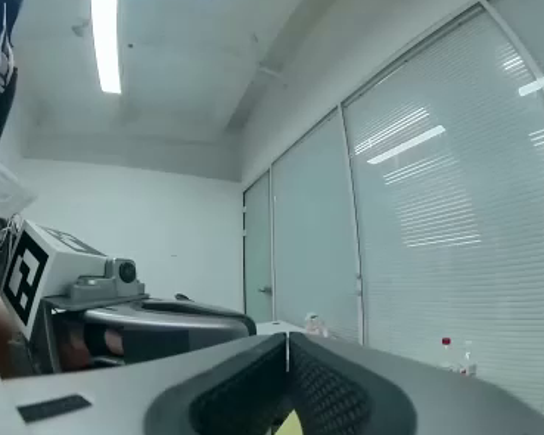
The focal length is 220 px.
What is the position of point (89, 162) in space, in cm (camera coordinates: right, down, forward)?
(-249.0, -74.9, 254.6)

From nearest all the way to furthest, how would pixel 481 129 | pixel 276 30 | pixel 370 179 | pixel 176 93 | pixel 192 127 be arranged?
pixel 481 129 < pixel 370 179 < pixel 276 30 < pixel 176 93 < pixel 192 127

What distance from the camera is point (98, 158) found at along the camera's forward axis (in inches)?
102.47

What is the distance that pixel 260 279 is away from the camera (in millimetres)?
2488

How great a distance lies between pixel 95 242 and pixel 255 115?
271.7 cm

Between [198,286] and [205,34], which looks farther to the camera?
[198,286]

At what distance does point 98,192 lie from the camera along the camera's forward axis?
2.535 m

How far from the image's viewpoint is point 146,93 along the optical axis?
8.414 ft

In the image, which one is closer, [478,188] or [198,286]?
[478,188]

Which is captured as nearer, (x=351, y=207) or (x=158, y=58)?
(x=351, y=207)

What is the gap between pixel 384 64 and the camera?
45.01 inches

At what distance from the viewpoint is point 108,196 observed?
2574mm

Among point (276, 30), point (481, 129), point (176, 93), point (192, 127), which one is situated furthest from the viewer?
point (192, 127)

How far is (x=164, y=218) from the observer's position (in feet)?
9.145

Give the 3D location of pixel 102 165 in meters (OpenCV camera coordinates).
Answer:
(-2.300, -0.705, 2.609)

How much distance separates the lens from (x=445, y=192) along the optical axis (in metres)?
0.843

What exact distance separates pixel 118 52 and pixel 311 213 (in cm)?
205.8

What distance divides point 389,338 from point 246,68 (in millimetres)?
2879

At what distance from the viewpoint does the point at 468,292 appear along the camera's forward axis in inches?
28.09

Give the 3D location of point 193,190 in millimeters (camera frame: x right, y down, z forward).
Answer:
(-1084, -370, 3008)

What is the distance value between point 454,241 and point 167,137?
11.324 ft

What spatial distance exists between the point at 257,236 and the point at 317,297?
124.6 centimetres

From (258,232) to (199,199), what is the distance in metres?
1.014
